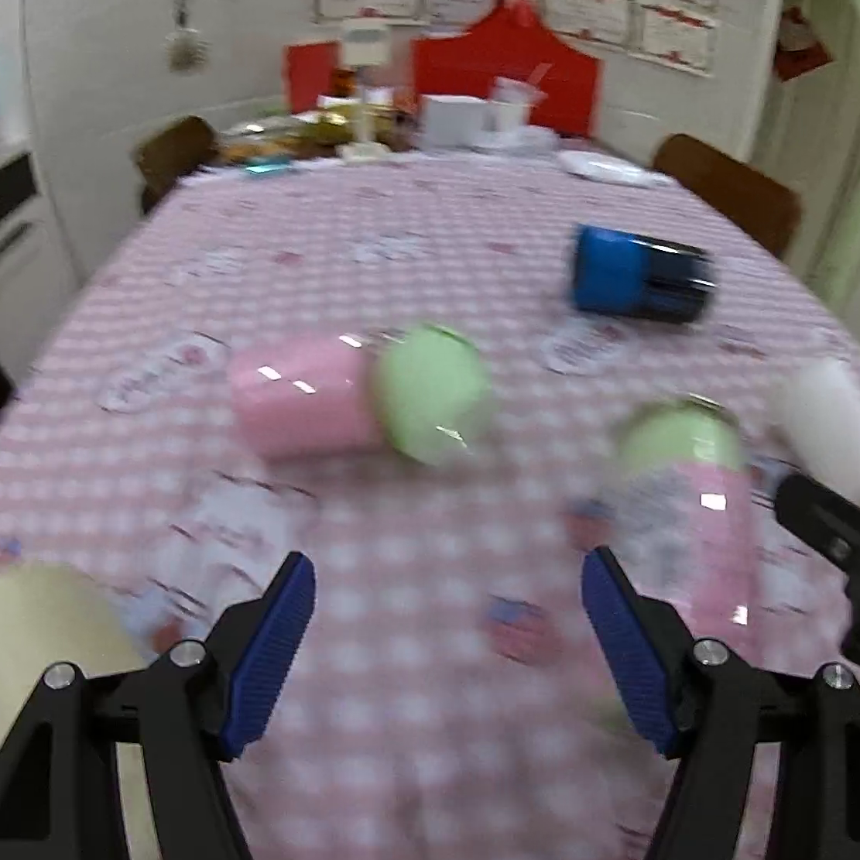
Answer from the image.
Which side of the image has the pink cup near 297,394 in it, right or left?

Left.

Would cropping away the right half of this picture keep the pink cup near 297,394 in view?

Yes.

